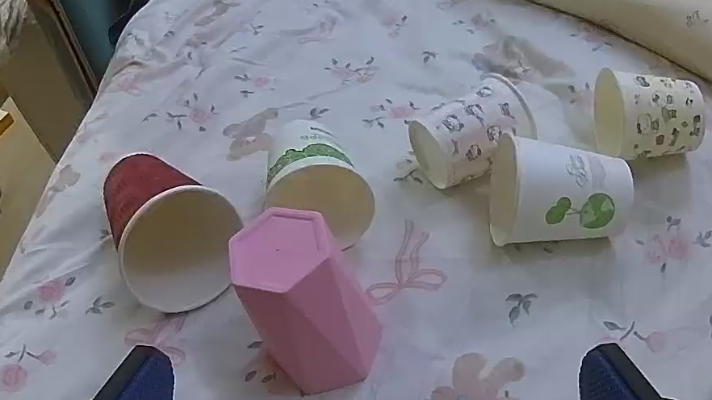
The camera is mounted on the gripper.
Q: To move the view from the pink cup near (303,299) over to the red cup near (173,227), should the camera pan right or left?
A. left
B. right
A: A.
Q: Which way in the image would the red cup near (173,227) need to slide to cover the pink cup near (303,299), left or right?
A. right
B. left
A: A.
